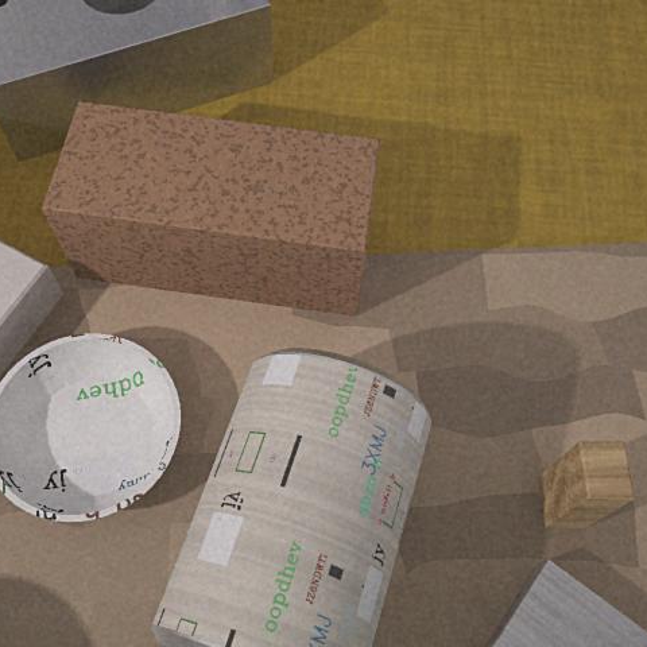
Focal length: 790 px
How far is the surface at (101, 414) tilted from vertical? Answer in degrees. Roughly 90°
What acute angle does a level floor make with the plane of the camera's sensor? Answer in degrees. Roughly 26°
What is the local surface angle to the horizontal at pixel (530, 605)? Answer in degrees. Roughly 1°
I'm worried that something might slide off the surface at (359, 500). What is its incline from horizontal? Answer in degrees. Roughly 30°
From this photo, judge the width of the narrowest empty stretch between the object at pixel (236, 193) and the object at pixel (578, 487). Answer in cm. Roughly 10.7 cm
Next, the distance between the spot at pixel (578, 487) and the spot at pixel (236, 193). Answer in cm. Roughly 17.5 cm
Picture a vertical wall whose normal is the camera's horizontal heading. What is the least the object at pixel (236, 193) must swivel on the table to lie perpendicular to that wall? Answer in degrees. Roughly 87°
